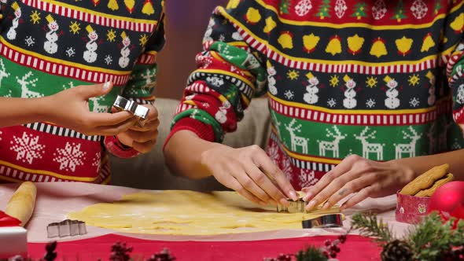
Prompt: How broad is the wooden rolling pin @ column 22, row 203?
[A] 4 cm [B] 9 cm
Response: A

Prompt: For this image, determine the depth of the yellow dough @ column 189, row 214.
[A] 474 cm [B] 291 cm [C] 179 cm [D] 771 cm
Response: C

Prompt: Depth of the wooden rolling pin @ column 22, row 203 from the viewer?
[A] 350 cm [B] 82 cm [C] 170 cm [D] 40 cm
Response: C

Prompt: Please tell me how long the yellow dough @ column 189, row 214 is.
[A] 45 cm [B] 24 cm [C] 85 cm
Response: A

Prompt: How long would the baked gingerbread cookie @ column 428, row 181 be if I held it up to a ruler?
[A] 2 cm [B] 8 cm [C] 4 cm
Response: B

